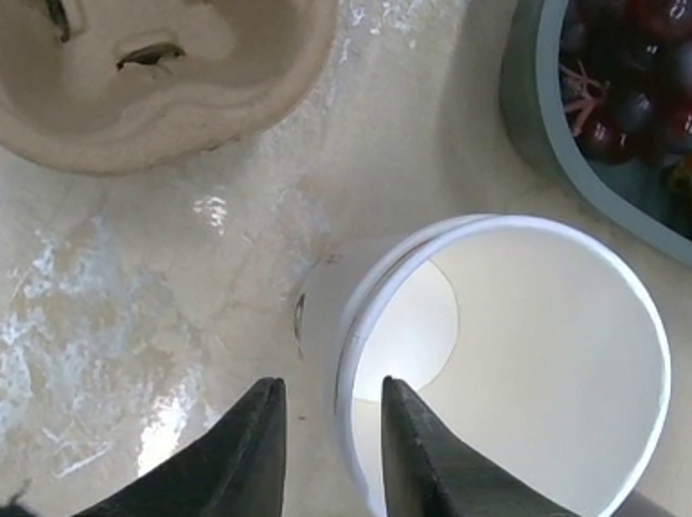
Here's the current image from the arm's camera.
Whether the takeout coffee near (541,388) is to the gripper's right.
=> yes
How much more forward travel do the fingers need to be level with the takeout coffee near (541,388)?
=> Estimated 3.4 cm.
